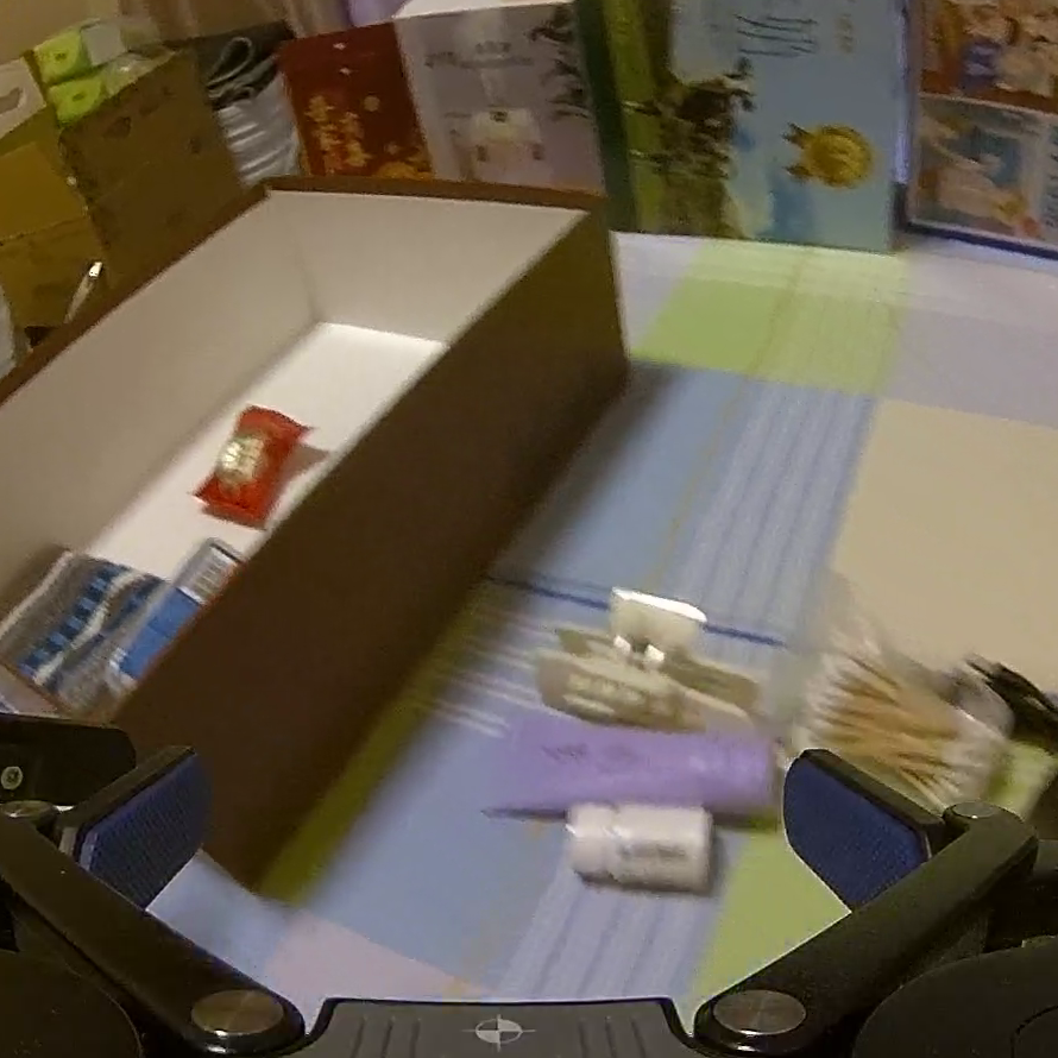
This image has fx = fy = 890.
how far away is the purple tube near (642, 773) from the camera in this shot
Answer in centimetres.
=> 30.8 centimetres or so.
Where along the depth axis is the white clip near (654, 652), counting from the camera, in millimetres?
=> Around 319 millimetres.
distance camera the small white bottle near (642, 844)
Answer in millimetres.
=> Close to 284 millimetres.
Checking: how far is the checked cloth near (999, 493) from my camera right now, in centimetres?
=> It's 38.4 centimetres away.
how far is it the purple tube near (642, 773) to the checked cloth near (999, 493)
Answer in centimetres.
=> It's about 23.3 centimetres.
